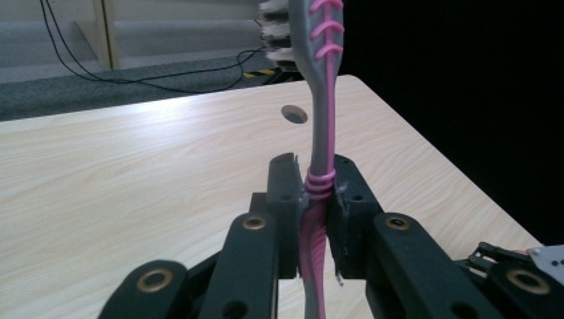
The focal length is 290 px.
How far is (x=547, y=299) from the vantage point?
0.171 ft

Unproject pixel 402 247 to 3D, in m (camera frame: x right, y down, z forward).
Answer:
(0.027, 0.020, 0.063)

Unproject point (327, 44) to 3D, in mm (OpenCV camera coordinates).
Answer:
(13, -30, 76)

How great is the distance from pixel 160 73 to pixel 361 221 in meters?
1.621

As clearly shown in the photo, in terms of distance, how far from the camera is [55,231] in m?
0.271

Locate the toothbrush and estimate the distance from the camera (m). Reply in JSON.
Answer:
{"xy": [319, 180], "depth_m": 0.088}

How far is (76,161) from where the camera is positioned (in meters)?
0.323

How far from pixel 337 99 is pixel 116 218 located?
44.9 centimetres

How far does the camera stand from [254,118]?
1.533 ft

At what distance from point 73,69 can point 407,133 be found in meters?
1.438

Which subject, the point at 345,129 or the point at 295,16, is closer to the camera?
the point at 295,16

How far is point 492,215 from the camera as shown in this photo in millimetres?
499

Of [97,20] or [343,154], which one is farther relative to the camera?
[97,20]

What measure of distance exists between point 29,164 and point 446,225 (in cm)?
55.3

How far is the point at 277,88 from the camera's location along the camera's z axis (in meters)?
0.546

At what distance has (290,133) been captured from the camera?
0.470m

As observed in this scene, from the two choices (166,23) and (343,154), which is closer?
(343,154)

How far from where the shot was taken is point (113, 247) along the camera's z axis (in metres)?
0.277
